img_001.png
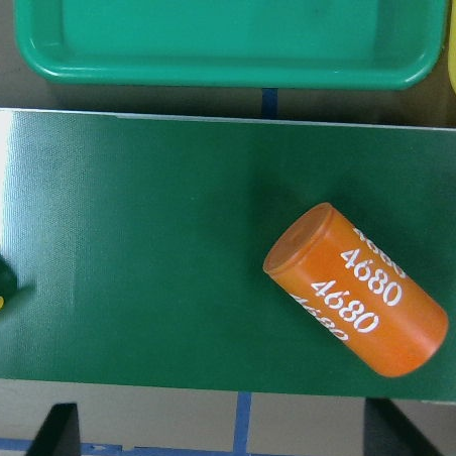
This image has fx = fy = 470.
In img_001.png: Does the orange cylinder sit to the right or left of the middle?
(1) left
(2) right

2

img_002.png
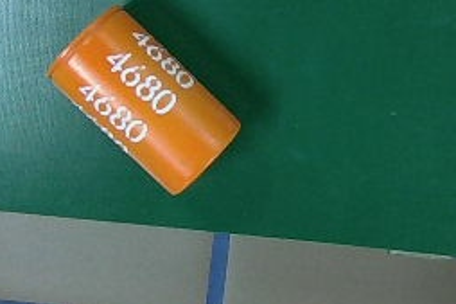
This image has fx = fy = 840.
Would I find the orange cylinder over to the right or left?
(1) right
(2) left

2

